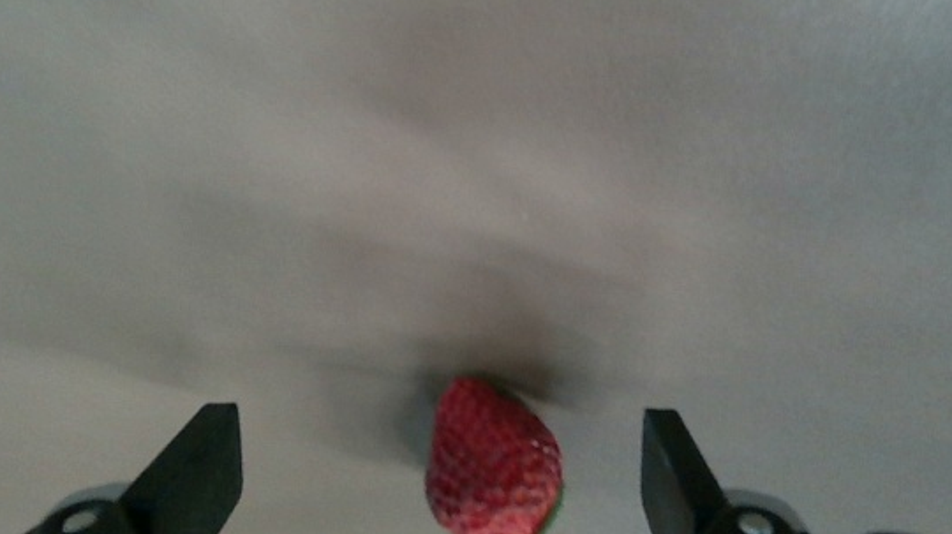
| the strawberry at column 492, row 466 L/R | right |
